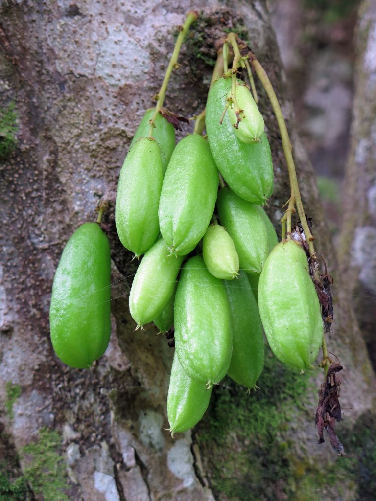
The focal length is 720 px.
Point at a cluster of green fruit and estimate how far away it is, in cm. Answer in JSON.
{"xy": [178, 242], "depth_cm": 28.6}
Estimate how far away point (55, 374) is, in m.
0.36
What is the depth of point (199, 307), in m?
0.28
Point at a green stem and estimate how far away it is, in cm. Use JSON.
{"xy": [292, 179], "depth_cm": 31.0}
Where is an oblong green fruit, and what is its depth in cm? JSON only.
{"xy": [82, 298], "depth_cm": 31.8}
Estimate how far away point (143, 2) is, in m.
0.37
